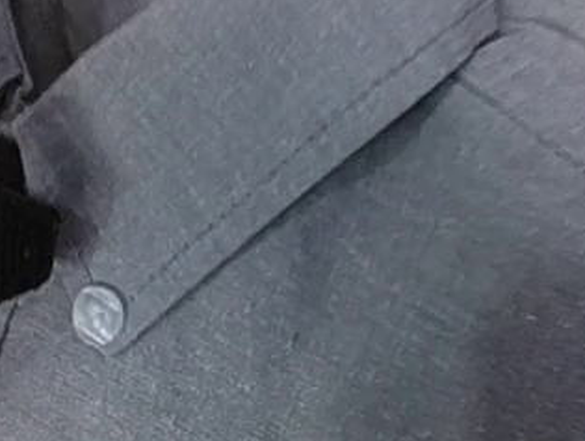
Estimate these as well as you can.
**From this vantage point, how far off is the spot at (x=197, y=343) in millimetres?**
123 mm

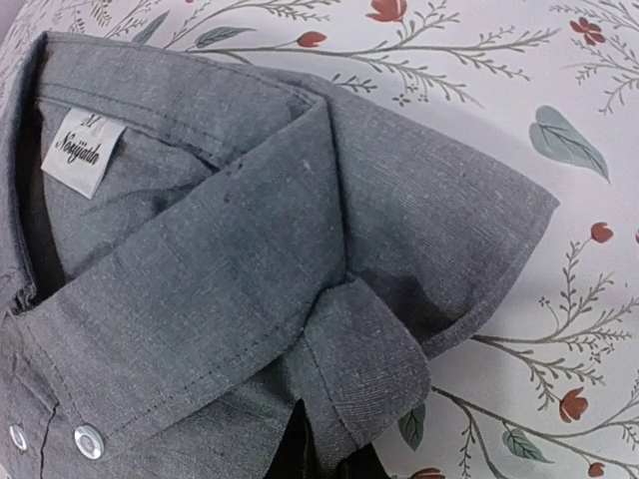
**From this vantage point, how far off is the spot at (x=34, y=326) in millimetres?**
76 mm

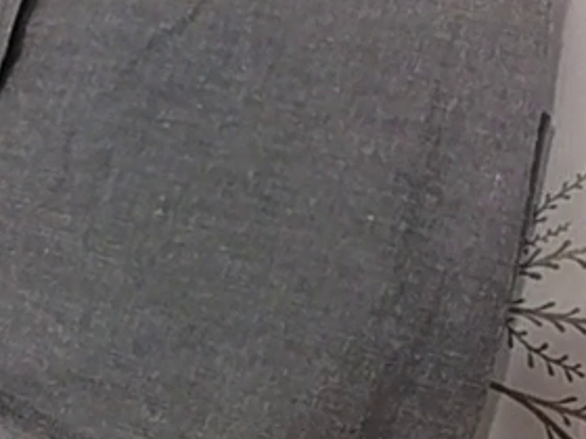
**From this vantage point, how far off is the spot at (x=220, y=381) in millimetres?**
146 mm

